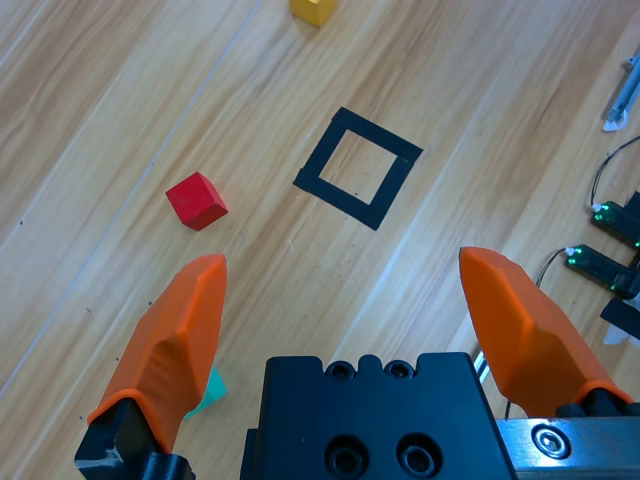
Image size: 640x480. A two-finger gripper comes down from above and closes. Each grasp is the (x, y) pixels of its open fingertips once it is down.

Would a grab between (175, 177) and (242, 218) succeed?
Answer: Yes

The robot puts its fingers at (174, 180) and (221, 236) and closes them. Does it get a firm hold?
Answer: Yes

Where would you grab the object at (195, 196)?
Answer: [[177, 220], [227, 188]]

